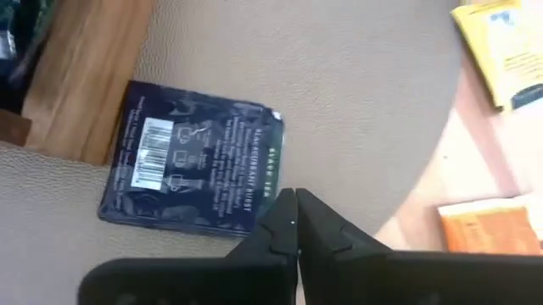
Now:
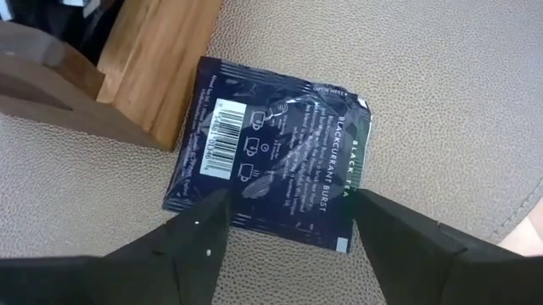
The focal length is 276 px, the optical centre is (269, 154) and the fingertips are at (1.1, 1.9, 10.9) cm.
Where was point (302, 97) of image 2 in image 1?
[223, 114]
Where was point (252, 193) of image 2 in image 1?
[182, 201]
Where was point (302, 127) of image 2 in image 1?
[224, 139]
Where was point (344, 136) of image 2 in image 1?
[262, 145]
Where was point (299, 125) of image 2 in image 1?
[221, 138]
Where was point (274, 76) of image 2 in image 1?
[197, 96]
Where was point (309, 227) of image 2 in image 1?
[237, 226]
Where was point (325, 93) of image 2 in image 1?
[243, 109]
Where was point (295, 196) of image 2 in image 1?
[222, 200]
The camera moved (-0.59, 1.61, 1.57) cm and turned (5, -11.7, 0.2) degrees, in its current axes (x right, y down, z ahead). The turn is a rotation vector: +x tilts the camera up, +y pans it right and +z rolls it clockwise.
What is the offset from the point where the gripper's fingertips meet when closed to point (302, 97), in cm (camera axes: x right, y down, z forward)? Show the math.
In image 1: (223, 114)
Lens distortion: small
Corrected for the turn = (223, 114) rotated by (-5, 11.7, -0.2) degrees = (280, 139)
Disparity in y = 139 - 97 = 42 px
Pixels from centre = 139 - 154 = -15 px
Depth = (focal length · move down - pixels from centre · move ahead) / disparity = (276 · 1.61 - (-15) · 1.57) / 42 = (444.36 - (-23.55)) / 42 = 467.91 / 42 = 11.1 cm
Right of the camera = (x - centre x) · depth / focal length = (302 - 269) · 11.1 / 276 = 1.3 cm
Down from the camera = (y - centre y) · depth / focal length = (97 - 154) · 11.1 / 276 = -2.3 cm
Offset = (right, down, depth) - fingertips = (1.3, -2.3, 11.1) - (1.1, 1.9, 10.9) = (0.2, -4.2, 0.2) cm
Is that point where the fingertips would close? no
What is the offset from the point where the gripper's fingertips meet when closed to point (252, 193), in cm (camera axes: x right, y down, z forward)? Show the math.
In image 1: (182, 201)
Lens distortion: small
Corrected for the turn = (182, 201) rotated by (-5, 11.7, -0.2) degrees = (240, 224)
Disparity in y = 224 - 193 = 31 px
Pixels from centre = 224 - 154 = 70 px
Depth = (focal length · move down - pixels from centre · move ahead) / disparity = (276 · 1.61 - 70 · 1.57) / 31 = (444.36 - 109.9) / 31 = 334.46 / 31 = 10.8 cm
Right of the camera = (x - centre x) · depth / focal length = (252 - 269) · 10.8 / 276 = -0.7 cm
Down from the camera = (y - centre y) · depth / focal length = (193 - 154) · 10.8 / 276 = 1.5 cm
Offset = (right, down, depth) - fingertips = (-0.7, 1.5, 10.8) - (1.1, 1.9, 10.9) = (-1.8, -0.4, -0.1) cm
Is that point where the fingertips would close? yes
